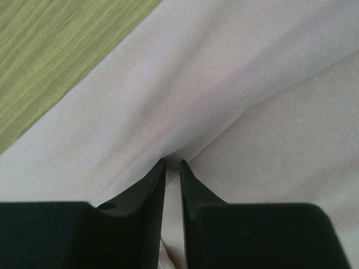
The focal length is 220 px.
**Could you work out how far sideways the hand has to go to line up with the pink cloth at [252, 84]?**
Approximately 0.048 metres to the right.

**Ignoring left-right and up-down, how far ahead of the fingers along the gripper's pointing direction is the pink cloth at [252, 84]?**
It's 0.023 metres.

